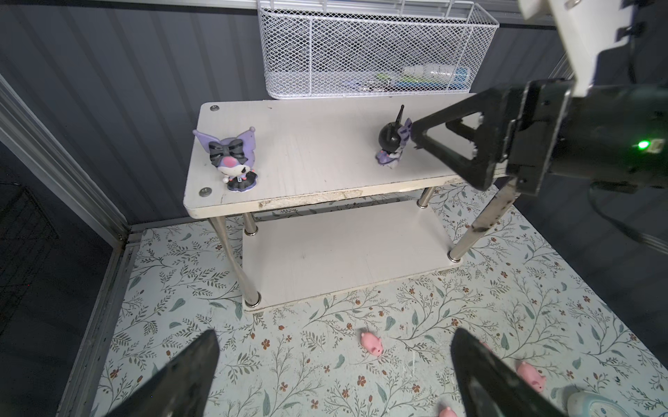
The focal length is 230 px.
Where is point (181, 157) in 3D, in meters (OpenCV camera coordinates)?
(-0.353, -0.111, 0.541)

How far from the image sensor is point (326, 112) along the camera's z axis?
14.36 inches

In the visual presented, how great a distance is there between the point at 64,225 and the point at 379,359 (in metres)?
0.696

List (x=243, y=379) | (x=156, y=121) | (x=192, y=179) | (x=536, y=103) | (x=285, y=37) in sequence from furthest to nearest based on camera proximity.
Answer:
(x=156, y=121) > (x=243, y=379) > (x=285, y=37) > (x=192, y=179) > (x=536, y=103)

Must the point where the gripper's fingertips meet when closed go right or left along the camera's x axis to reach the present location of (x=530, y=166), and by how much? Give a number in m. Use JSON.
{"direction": "right", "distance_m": 0.129}

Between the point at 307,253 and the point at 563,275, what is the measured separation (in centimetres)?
68.5

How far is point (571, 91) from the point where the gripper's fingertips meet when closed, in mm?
189

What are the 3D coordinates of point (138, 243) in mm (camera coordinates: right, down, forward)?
(-493, 81, 590)

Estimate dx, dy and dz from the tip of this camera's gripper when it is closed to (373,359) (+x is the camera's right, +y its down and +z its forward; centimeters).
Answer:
(7.9, 23.2, 37.5)

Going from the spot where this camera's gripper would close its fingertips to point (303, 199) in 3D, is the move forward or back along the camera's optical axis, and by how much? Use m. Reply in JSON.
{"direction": "forward", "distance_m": 0.165}

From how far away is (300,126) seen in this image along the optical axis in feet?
1.093

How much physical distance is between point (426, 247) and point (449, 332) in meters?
0.177

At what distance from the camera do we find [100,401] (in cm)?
39.6

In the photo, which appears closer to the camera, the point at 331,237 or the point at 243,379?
the point at 243,379

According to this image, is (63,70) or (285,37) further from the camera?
(63,70)

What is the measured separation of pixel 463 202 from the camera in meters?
0.771

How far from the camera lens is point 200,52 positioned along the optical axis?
0.414 metres

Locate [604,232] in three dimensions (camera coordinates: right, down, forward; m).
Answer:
(0.696, 0.059, 0.603)

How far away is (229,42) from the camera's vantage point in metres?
0.414

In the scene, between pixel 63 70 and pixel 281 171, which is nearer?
pixel 281 171

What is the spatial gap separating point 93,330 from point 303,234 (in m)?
0.472

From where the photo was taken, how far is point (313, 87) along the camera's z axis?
1.235ft

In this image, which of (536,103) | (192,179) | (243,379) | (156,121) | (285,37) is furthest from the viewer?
(156,121)

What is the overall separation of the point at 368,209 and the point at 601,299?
25.04 inches

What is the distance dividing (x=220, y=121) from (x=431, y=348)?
554 millimetres

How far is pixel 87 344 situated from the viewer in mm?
473

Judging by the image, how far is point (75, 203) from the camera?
511mm
